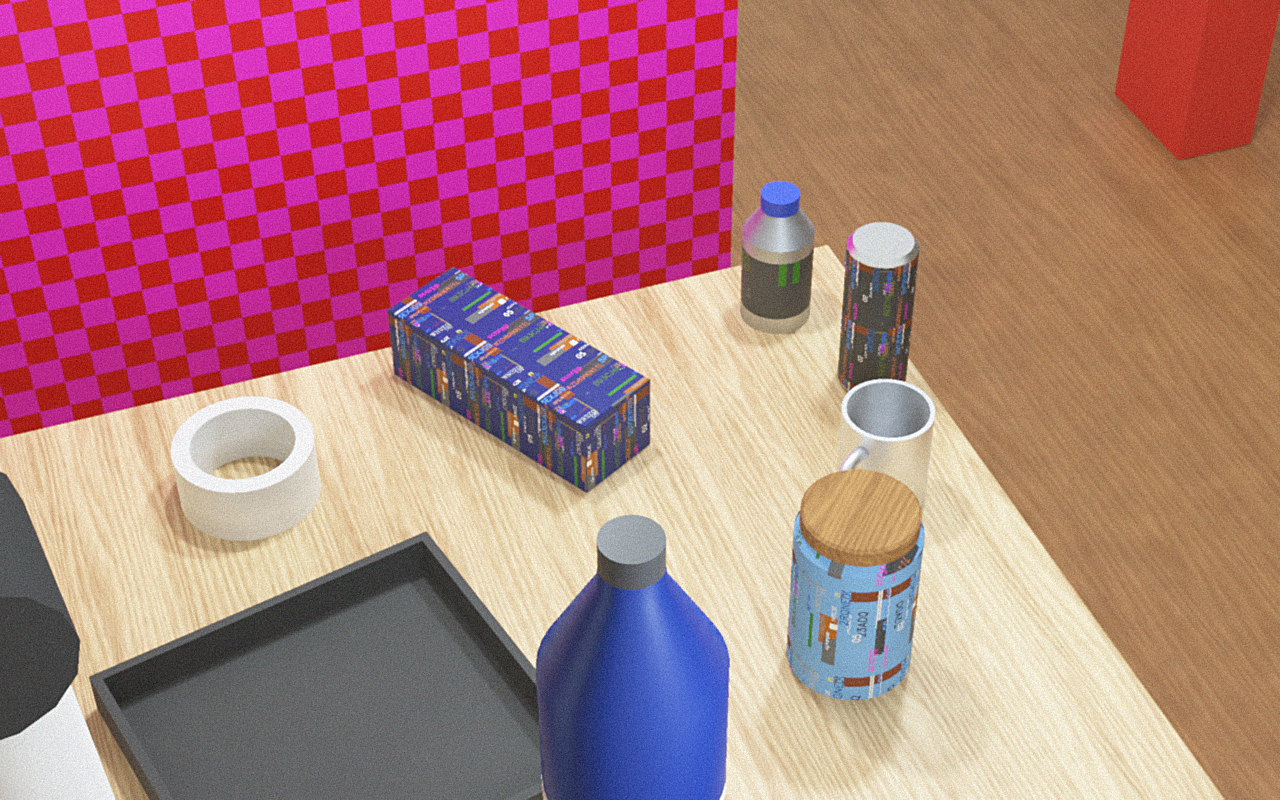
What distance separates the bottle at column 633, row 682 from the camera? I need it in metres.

Approximately 0.9m.

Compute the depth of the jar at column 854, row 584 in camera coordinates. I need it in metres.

It's about 1.3m away.

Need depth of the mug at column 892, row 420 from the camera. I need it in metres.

Around 1.6m.

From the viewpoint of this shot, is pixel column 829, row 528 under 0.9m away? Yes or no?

No.

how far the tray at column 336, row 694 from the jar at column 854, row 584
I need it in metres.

~0.4m

